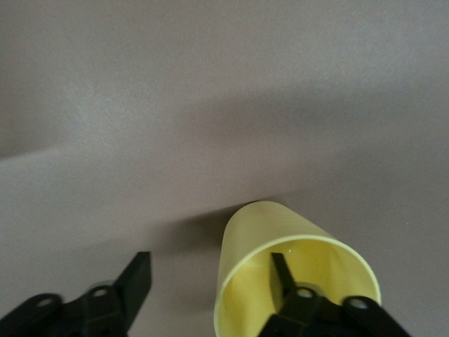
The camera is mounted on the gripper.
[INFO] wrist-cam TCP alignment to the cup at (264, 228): Right: 0.029 metres / up: 0.037 metres
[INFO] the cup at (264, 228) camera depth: 0.135 metres
